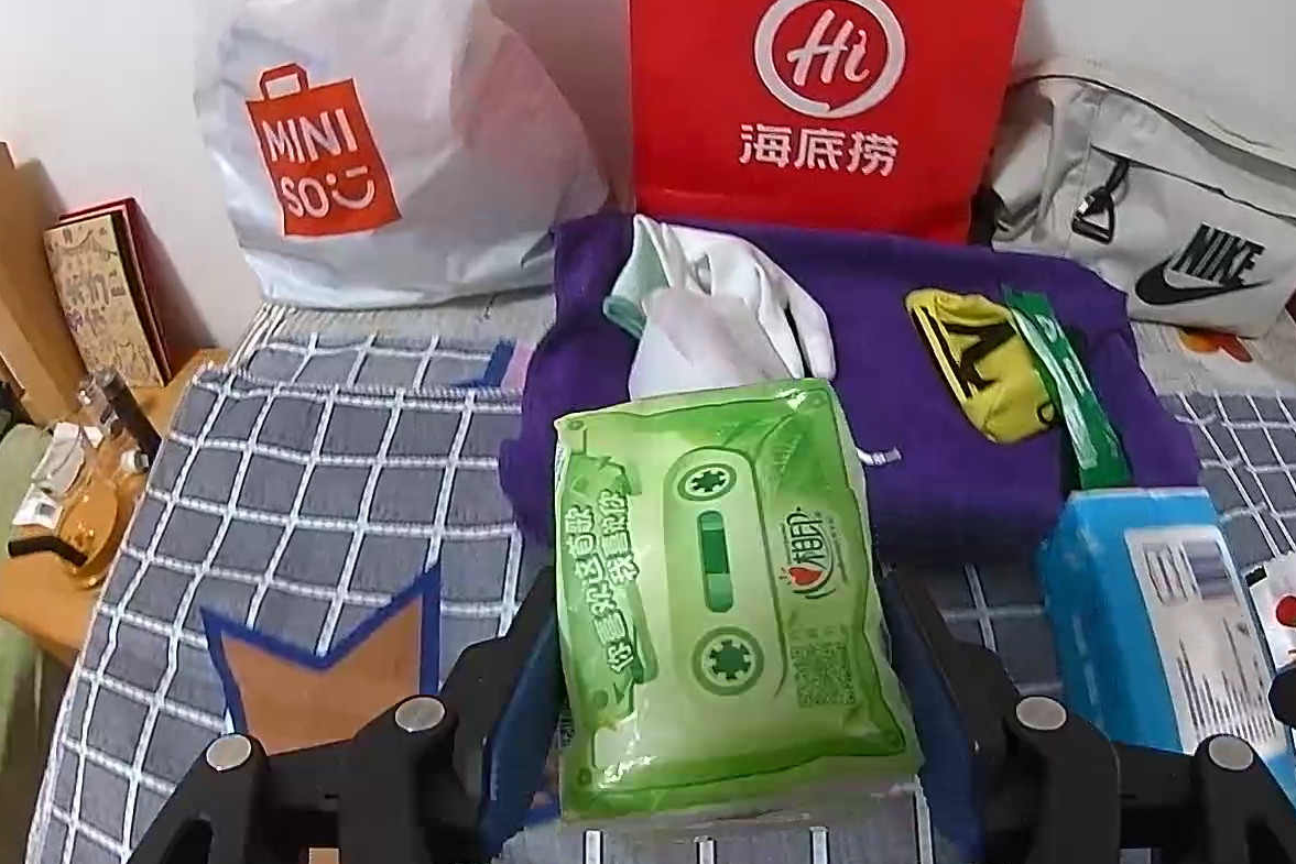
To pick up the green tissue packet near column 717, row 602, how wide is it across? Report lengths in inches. 1.9
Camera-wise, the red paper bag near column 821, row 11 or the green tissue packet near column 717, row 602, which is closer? green tissue packet
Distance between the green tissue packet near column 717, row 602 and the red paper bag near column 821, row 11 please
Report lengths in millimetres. 342
